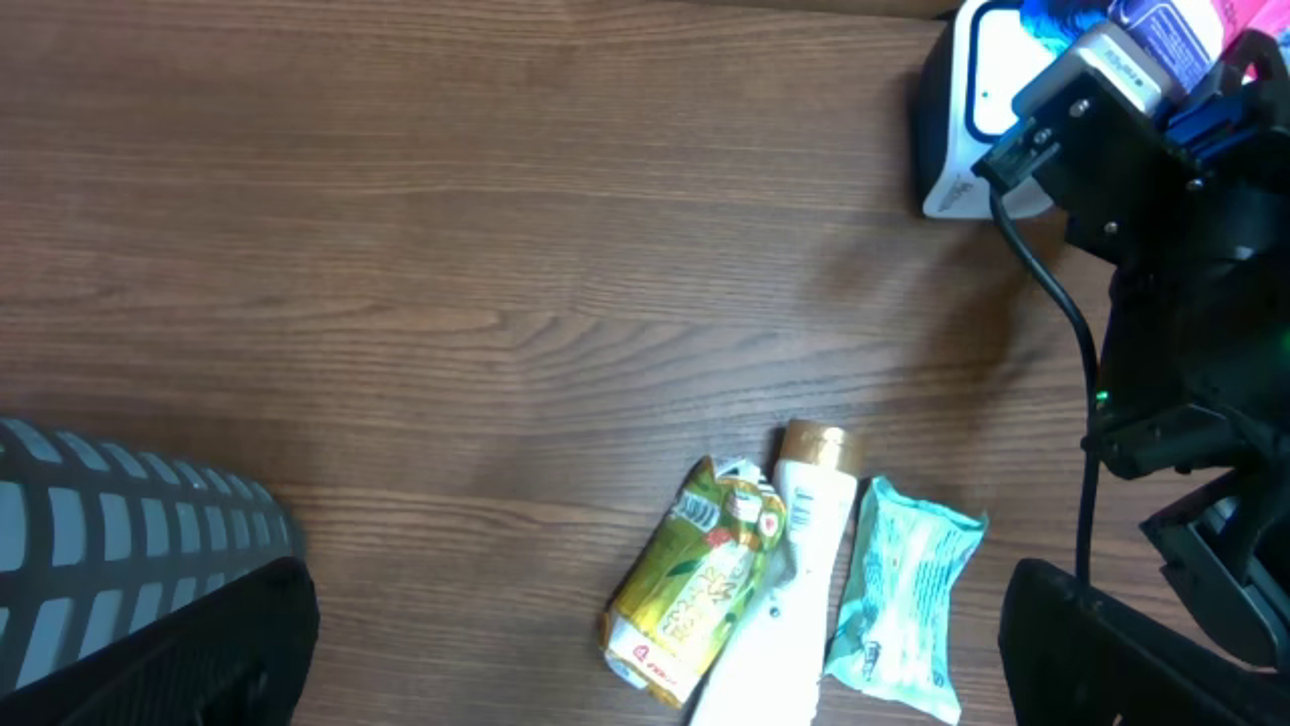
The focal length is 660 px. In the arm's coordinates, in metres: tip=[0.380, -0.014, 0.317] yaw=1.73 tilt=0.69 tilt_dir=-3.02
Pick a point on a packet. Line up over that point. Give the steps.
Packet: pixel (678, 606)
Where the gripper would land: (627, 539)
Error right in the picture ≈ 0.029 m
Error up in the picture ≈ -0.035 m
Picture right, in the arm's axes = (cos(yaw), sin(yaw)) = (cos(1.73), sin(1.73)) = (-0.159, 0.987)
Picture up, in the arm's axes = (-sin(yaw), cos(yaw)) = (-0.987, -0.159)
Move = error right * picture right + error up * picture up = 0.029 * (-0.159, 0.987) + (-0.035) * (-0.987, -0.159) = (0.030, 0.034) m
Target = tip + move = (0.380, -0.014) + (0.030, 0.034) = (0.410, 0.020) m
Length of the move = sqrt(0.030^2 + 0.034^2) = 0.045 m
Lined up before the move (within 0.02 m)? 0.045 >= 0.02, so no
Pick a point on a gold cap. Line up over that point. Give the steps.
Gold cap: pixel (821, 444)
Where the gripper would land: (627, 539)
Error right in the picture ≈ 0.110 m
Error up in the picture ≈ 0.054 m
Picture right, in the arm's axes = (cos(yaw), sin(yaw)) = (cos(1.73), sin(1.73)) = (-0.159, 0.987)
Picture up, in the arm's axes = (-sin(yaw), cos(yaw)) = (-0.987, -0.159)
Move = error right * picture right + error up * picture up = 0.110 * (-0.159, 0.987) + 0.054 * (-0.987, -0.159) = (-0.071, 0.100) m
Target = tip + move = (0.380, -0.014) + (-0.071, 0.100) = (0.309, 0.086) m
Length of the move = sqrt((-0.071)^2 + 0.100^2) = 0.123 m
Lined up before the move (within 0.02 m)? 0.123 >= 0.02, so no
